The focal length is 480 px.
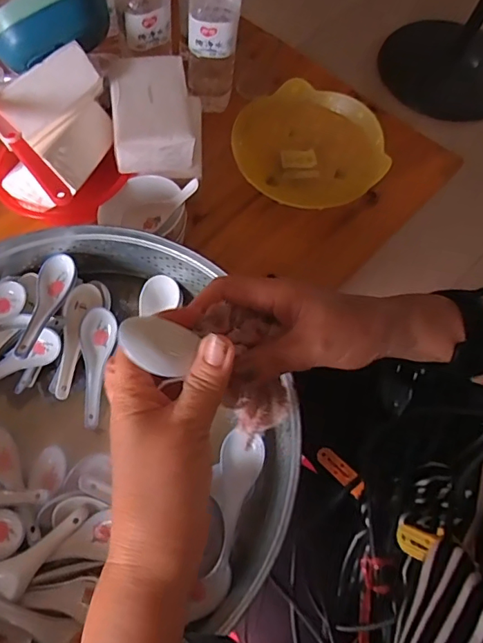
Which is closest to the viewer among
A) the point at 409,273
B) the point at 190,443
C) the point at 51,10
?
the point at 190,443

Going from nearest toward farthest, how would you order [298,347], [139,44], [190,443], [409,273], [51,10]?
1. [190,443]
2. [298,347]
3. [51,10]
4. [139,44]
5. [409,273]

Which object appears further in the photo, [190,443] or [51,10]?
[51,10]

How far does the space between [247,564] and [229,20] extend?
57.2 cm

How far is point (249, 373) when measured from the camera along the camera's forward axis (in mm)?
315

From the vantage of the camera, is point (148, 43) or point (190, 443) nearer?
point (190, 443)

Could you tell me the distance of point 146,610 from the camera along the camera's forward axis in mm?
235

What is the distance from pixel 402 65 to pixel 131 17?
136.9cm

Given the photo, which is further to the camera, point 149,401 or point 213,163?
point 213,163

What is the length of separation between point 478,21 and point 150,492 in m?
1.737

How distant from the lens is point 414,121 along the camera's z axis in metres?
1.491

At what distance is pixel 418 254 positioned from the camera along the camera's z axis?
5.809 feet

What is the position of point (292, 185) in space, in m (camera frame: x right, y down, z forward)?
(0.061, -0.175, 0.608)

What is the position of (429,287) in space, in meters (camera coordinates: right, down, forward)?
(0.647, -0.134, 1.808)

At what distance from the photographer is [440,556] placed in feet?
1.125

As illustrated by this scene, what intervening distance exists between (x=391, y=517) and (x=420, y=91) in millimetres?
1614

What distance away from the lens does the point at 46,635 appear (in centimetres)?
43.3

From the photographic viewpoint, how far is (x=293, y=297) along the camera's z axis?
1.079 ft

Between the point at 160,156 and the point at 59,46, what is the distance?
0.538 ft

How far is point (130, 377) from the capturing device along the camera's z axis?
278 millimetres

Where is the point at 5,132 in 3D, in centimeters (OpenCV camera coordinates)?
(-24.2, -19.3, 44.7)

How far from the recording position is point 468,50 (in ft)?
5.096

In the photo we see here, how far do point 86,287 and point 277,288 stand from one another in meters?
0.268
